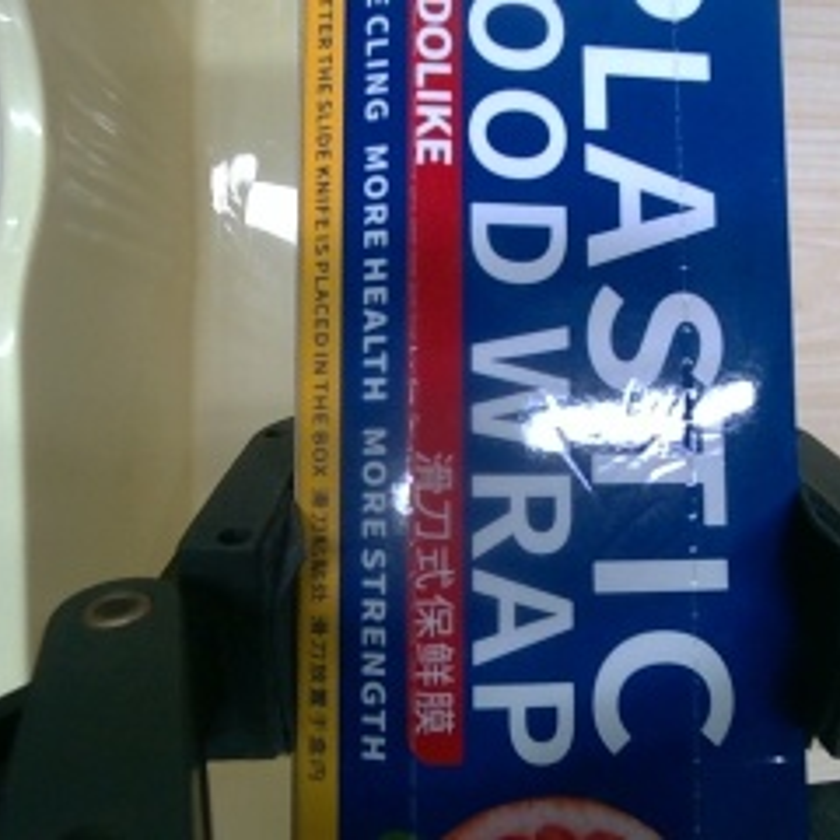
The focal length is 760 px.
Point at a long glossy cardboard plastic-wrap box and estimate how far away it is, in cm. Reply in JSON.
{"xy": [547, 474], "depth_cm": 8.1}
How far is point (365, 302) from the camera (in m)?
0.082
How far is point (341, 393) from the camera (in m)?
0.081
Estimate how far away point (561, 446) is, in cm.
8.1
